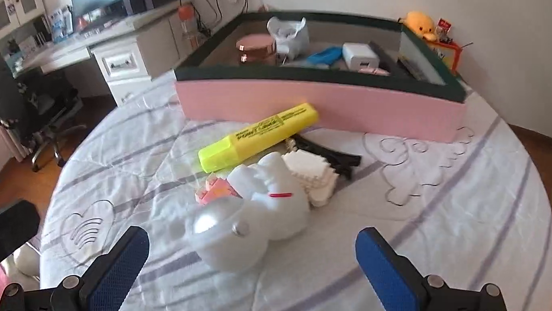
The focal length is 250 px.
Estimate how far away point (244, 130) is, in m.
0.204
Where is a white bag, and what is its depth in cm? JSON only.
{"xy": [287, 34], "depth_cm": 30.6}
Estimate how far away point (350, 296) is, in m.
0.118
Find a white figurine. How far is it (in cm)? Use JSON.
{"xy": [255, 217], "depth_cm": 12.1}
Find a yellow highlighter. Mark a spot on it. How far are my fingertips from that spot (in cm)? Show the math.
Where the fingertips would meet: pixel (252, 227), depth ≈ 12.9 cm
Yellow highlighter: pixel (259, 134), depth ≈ 19.6 cm
Forward = object depth - fingertip depth = 19.6 - 12.9 = 6.7 cm
Right of the fingertips ≈ 0.6 cm
Down from the fingertips ≈ -5.6 cm
Distance = sqrt(forward^2 + right^2 + down^2) = sqrt(6.7^2 + 0.6^2 + (-5.6)^2) = 8.8 cm
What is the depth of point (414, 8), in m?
0.899
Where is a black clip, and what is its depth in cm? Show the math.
Location: (331, 153)
Edges: (294, 147), (355, 168)
Span in the image = sqrt((355 - 294)^2 + (168 - 147)^2) = 65 px
Physical span ≈ 5.3 cm
Distance = focal length * physical span / span in the image = 250 * 5.3 / 65 = 20.4 cm
